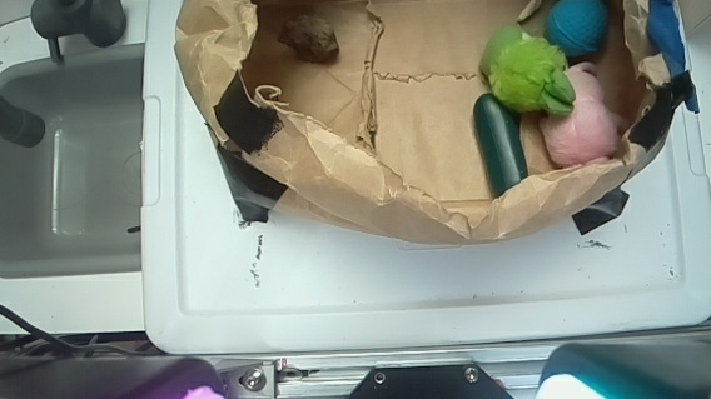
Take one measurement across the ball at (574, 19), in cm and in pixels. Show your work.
True span ≈ 4.1 cm
Opposite edges: (555, 2), (601, 43)
Span in pixels = √((601 − 555)² + (43 − 2)²) = 62 px
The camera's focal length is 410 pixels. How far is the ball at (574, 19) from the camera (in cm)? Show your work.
Depth = focal length × true span / span in pixels = 410 × 4.1 / 62 = 27.1 cm
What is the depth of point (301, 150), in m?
0.17
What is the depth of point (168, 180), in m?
0.29
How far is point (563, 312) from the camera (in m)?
0.28
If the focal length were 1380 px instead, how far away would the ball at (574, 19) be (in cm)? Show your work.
Depth = focal length × true span / span in pixels = 1380 × 4.1 / 62 = 91.3 cm
